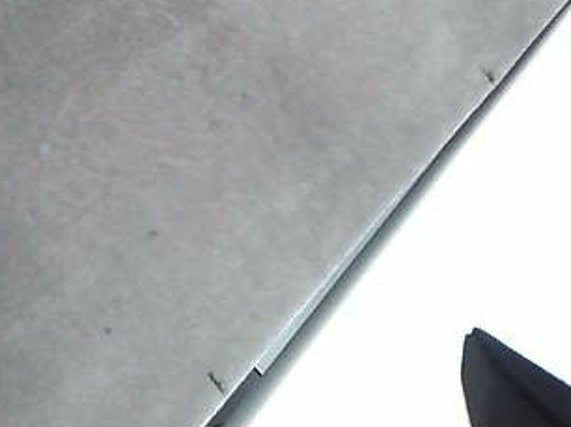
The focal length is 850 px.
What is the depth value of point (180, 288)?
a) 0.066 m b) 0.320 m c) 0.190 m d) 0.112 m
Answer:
b)
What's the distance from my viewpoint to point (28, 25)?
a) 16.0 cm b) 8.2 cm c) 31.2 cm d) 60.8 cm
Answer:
c)
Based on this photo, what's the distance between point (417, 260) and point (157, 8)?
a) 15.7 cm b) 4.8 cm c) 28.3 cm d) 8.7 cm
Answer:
a)
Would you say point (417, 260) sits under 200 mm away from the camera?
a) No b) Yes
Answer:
a)
